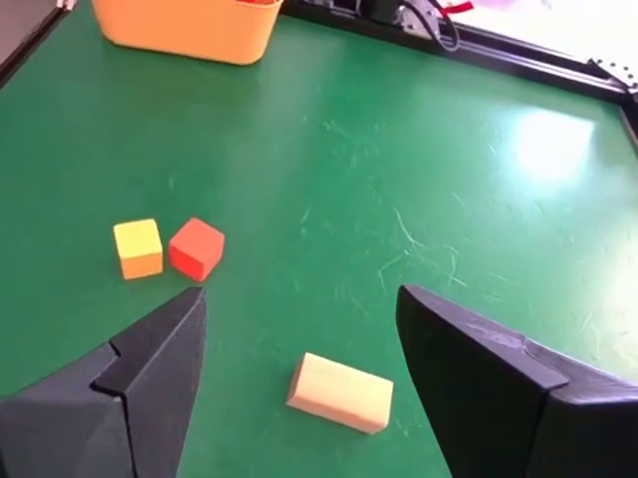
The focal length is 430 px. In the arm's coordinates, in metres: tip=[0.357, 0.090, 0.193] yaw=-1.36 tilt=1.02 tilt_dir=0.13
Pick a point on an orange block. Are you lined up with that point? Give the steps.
Orange block: pixel (336, 392)
Spot straight below the gripper: (243, 459)
Gap right in the image: about 0.054 m
Gap up in the image: about 0.034 m
Image right, in the arm's axes = (cos(yaw), sin(yaw)) = (cos(-1.36), sin(-1.36)) = (0.209, -0.978)
Image up, in the arm's axes = (-sin(yaw), cos(yaw)) = (0.978, 0.209)
Move = gap right * image right + gap up * image up = 0.054 * (0.209, -0.978) + 0.034 * (0.978, 0.209) = (0.045, -0.046) m
Target = tip + move = (0.357, 0.090) + (0.045, -0.046) = (0.402, 0.044) m
Distance to move = sqrt(0.045^2 + (-0.046)^2) = 0.064 m
Lined up (within 0.02 m)? 0.064 >= 0.02, so no
